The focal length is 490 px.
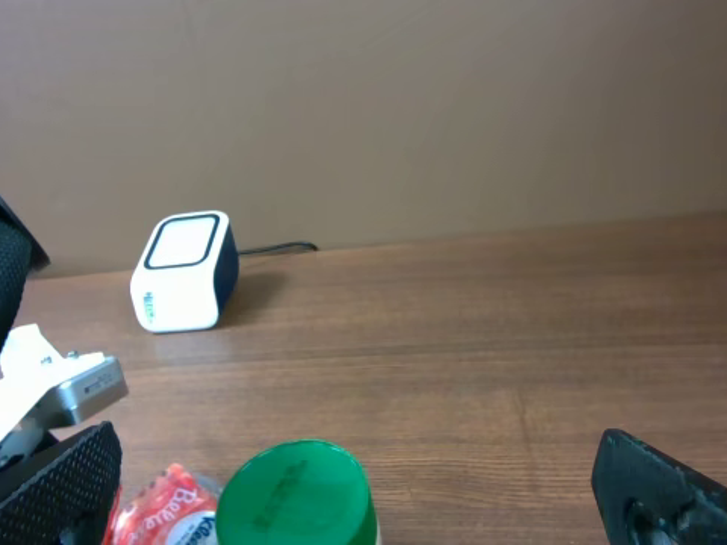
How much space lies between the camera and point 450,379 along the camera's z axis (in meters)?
0.388

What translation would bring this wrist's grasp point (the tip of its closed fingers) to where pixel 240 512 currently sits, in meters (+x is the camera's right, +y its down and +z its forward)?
(-0.050, 0.066, 0.109)

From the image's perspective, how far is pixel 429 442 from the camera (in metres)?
0.332

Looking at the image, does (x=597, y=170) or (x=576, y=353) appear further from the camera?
(x=597, y=170)

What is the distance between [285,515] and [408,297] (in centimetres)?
32.6

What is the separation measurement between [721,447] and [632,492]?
0.284 metres

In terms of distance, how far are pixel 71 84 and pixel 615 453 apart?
0.666 metres

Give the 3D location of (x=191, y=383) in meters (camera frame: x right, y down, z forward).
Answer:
(-0.150, 0.097, 0.426)

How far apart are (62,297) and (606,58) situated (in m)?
0.703

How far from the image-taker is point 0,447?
0.669 feet

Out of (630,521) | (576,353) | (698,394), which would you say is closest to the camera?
(630,521)

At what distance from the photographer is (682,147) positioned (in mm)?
558

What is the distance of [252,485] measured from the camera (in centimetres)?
21.5

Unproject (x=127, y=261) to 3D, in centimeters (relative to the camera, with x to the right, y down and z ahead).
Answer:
(-32.7, -1.6, 67.6)

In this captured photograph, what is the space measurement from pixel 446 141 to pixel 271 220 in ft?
0.783

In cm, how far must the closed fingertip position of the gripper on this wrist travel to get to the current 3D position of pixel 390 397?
28.9

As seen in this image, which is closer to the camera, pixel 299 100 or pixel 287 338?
pixel 287 338

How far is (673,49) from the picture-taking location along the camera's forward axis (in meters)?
0.512

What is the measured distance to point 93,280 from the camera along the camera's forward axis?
660mm

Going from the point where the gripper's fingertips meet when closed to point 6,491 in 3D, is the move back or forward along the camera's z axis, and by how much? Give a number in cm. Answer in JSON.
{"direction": "back", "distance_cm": 2.9}

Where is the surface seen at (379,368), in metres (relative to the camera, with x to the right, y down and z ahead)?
(0.013, 0.080, 0.411)

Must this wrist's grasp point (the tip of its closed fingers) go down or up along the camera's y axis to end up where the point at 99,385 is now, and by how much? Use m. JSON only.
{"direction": "down", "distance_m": 0.024}

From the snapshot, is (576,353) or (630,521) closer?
(630,521)

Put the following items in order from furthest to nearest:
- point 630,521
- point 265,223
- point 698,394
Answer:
point 265,223
point 698,394
point 630,521

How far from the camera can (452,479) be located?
0.303 meters

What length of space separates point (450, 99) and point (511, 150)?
3.68 inches

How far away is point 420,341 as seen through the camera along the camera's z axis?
0.437 metres
